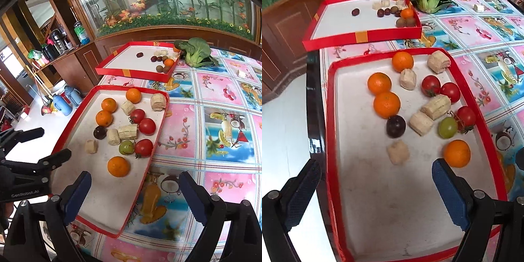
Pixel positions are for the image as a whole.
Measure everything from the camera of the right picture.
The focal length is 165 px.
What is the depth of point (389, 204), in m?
0.177
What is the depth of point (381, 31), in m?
0.303
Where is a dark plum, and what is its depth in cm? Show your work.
Position in the image: (396, 125)
Endpoints: (396, 115), (396, 138)
Span in pixels = 138 - 115 = 23 px
True span ≈ 2.9 cm
Distance from the camera = focal length * true span / span in pixels = 165 * 2.9 / 23 = 20.8 cm
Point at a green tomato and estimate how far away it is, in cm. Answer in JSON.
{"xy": [447, 127], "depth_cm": 19.7}
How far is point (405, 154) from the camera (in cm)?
19.1
